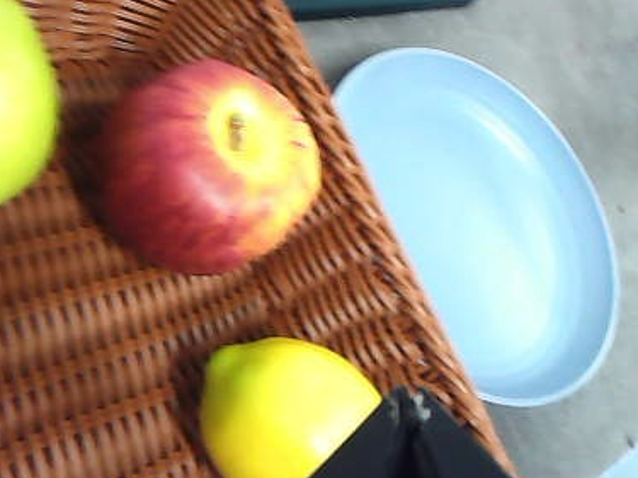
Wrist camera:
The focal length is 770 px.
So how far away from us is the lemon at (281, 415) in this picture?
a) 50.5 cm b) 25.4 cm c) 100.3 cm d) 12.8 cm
b
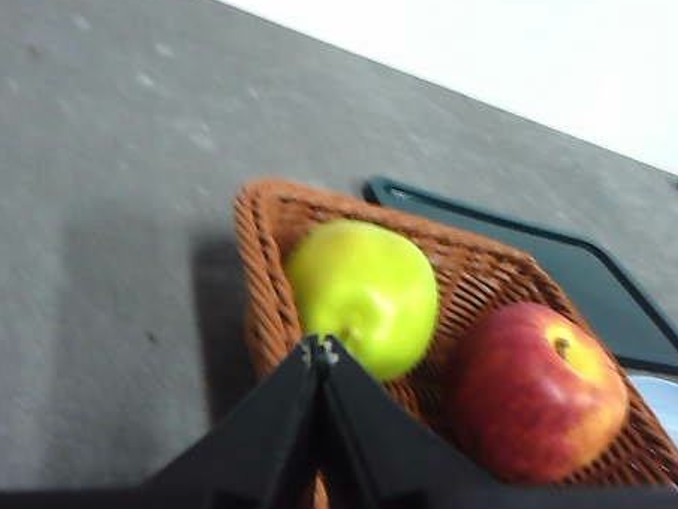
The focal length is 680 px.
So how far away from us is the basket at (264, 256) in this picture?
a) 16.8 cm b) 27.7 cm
b
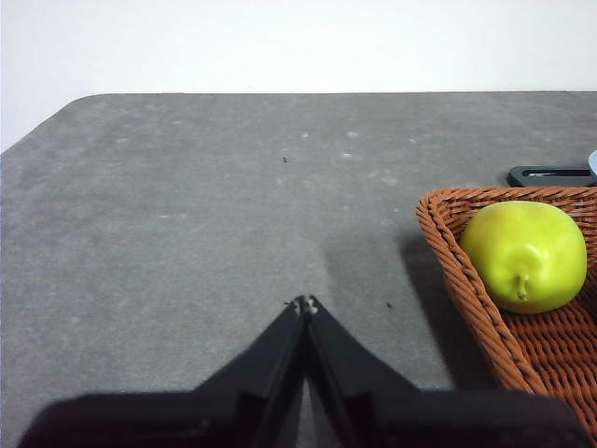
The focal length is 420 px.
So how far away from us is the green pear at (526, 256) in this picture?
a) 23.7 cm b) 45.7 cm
a
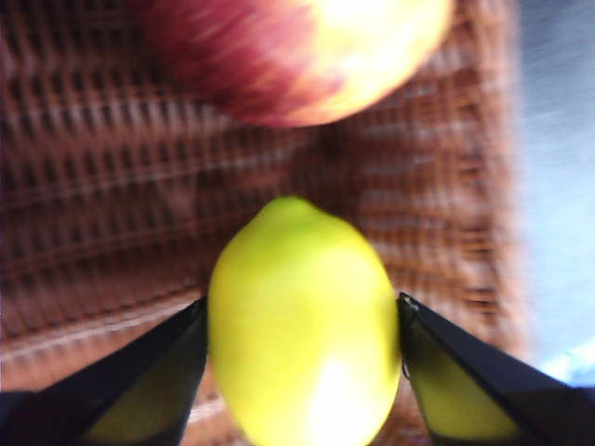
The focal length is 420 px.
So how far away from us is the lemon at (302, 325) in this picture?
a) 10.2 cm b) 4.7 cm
a
